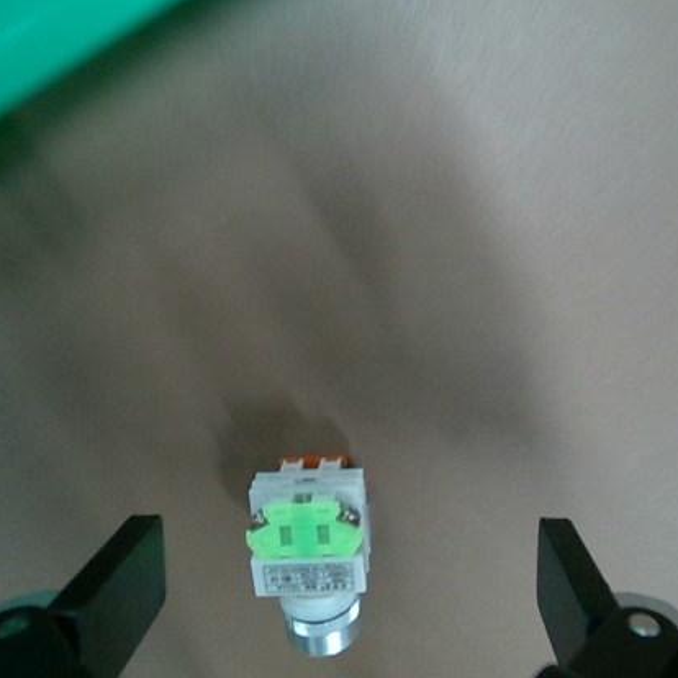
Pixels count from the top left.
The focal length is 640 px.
Question: How far sideways, vertically and forward or back is the green button at pixel x=303, y=546 from the tool tip? Reply in plain English.
Answer: 1.7 centimeters to the left, 1.9 centimeters down and 3.0 centimeters forward in the hand's frame.

